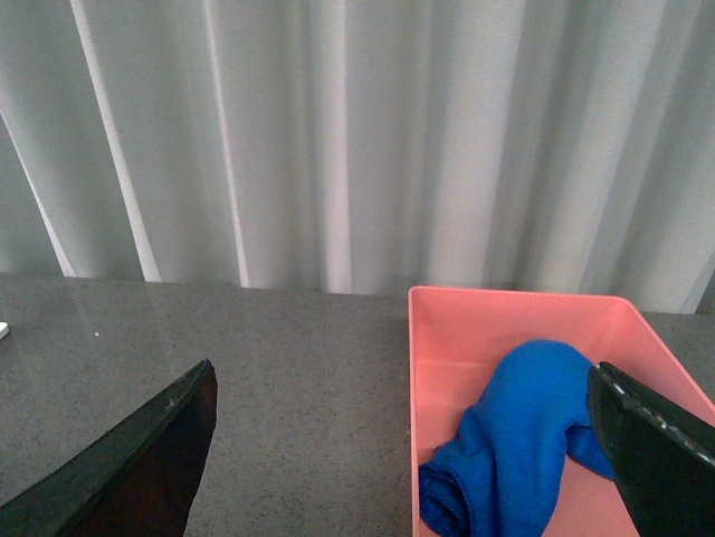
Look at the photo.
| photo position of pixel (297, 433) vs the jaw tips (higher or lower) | lower |
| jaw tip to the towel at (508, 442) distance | 0.32m |
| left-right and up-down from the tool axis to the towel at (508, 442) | 0.12m right, then 0.24m down |
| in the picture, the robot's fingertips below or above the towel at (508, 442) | above |
